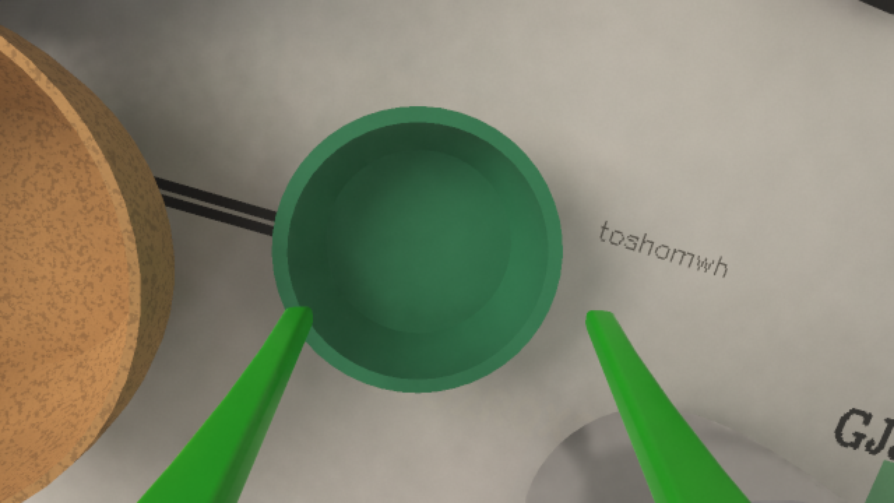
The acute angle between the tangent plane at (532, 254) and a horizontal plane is 75°.
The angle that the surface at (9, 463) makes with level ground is 74°.
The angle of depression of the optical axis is 80°.
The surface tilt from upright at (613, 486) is 2°.
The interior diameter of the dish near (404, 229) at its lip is 0.072 m.
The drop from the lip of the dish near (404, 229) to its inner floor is 0.023 m.
